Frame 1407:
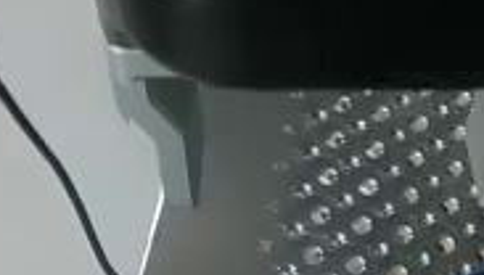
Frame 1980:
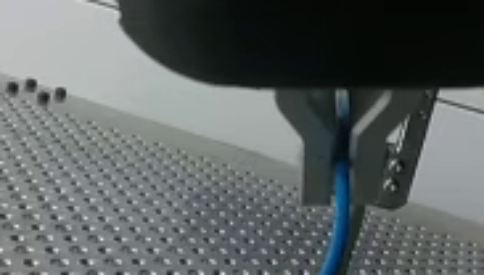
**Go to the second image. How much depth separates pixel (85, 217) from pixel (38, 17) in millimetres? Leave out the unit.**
761

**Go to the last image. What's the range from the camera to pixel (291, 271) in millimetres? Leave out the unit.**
469

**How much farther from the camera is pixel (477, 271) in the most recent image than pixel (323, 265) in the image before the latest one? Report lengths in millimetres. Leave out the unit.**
185

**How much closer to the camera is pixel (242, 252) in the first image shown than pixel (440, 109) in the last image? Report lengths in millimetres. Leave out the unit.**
725

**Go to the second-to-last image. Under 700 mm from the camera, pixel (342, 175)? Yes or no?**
yes

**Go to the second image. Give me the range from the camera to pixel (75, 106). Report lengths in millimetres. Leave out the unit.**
711

